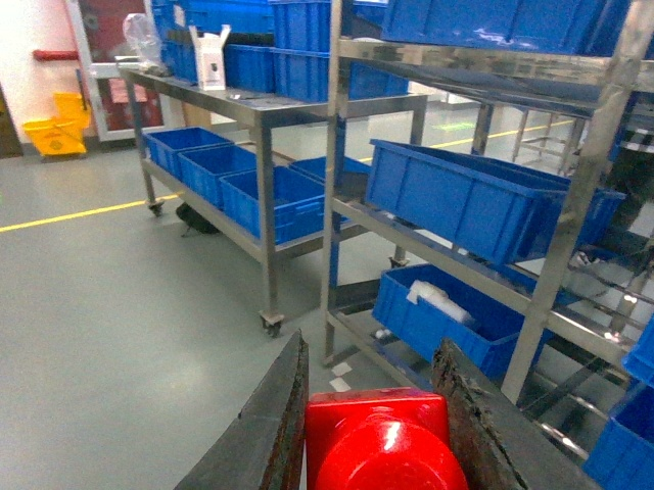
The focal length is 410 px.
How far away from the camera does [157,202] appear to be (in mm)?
2642

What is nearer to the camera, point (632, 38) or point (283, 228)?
point (632, 38)

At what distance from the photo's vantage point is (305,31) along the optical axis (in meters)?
1.432

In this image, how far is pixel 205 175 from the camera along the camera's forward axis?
6.000 ft

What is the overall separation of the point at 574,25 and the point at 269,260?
1.114m

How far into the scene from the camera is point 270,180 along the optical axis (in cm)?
135.8

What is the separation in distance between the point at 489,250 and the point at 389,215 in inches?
11.85

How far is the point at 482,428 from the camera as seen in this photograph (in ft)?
0.234

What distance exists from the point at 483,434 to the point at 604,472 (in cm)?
108.5

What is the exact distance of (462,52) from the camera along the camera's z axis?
2.472ft

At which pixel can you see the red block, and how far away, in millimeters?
(381,445), 71 millimeters

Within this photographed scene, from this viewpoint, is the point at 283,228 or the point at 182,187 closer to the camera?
the point at 283,228

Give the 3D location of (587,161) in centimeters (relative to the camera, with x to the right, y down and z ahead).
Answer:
(40.6, -15.0, 65.2)

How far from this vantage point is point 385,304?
131.8 centimetres

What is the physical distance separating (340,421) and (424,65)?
872 mm

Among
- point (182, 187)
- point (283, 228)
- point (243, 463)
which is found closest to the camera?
point (243, 463)

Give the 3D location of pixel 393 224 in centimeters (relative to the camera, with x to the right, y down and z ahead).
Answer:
(15.7, -8.0, 105.6)

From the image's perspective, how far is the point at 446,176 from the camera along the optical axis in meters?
0.949
